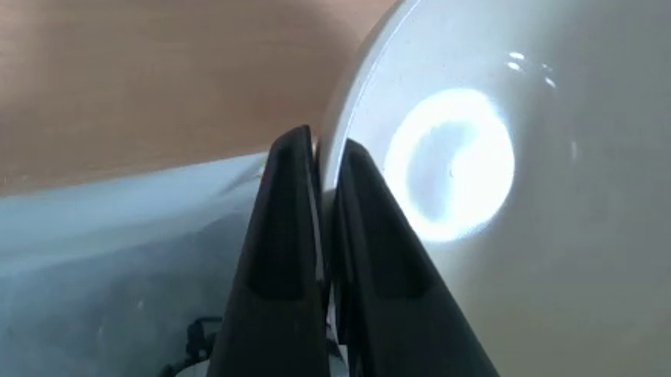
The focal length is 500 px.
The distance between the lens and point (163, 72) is 15.7 cm.
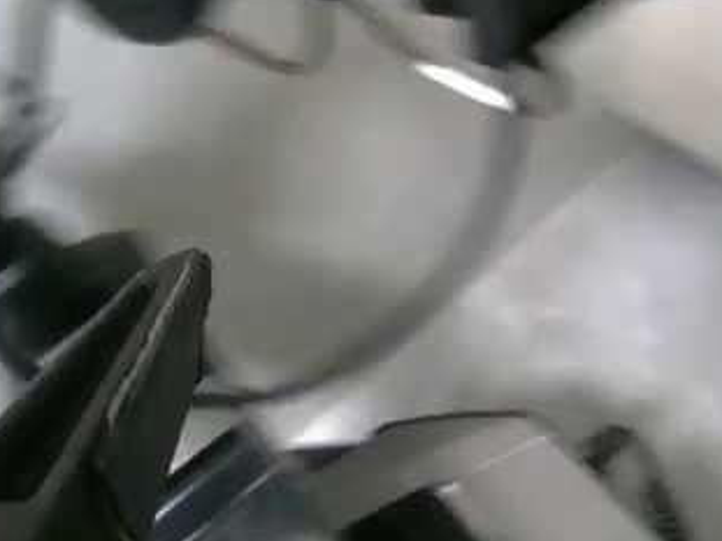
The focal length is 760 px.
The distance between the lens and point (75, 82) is 66.6 cm.
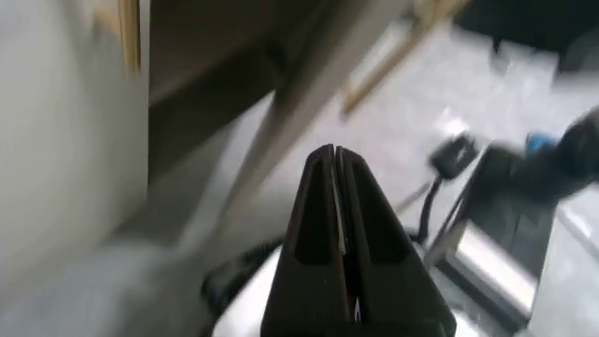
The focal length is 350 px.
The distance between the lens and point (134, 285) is 66.2 cm.
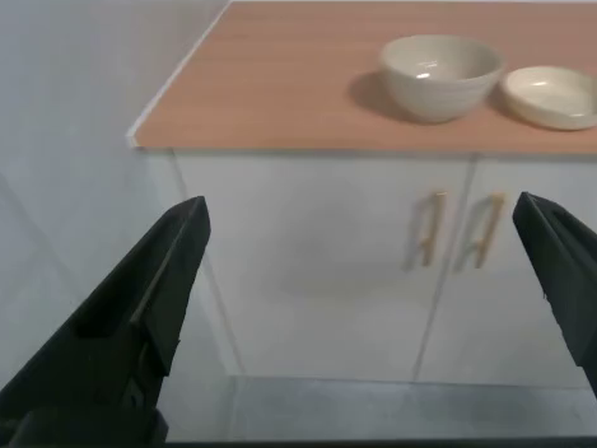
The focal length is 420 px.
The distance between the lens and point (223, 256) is 63.2 cm.
